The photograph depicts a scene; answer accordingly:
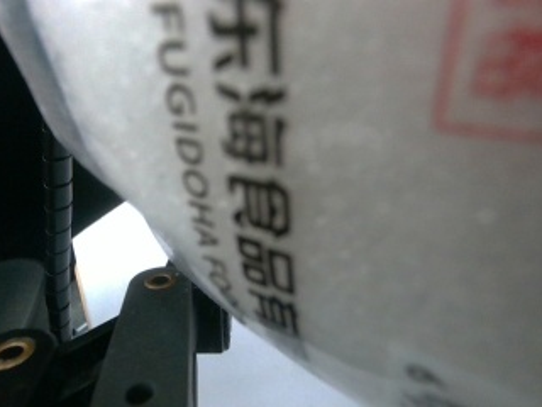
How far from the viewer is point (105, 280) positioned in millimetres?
303

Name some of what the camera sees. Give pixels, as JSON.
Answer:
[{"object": "printed bag", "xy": [371, 170]}]

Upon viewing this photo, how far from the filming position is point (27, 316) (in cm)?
18.4

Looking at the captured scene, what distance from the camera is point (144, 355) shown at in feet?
0.22

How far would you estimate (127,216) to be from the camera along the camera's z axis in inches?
14.14

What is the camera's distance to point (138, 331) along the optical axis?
0.07 m

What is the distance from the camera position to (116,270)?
0.31 meters

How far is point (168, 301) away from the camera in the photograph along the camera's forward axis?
81mm
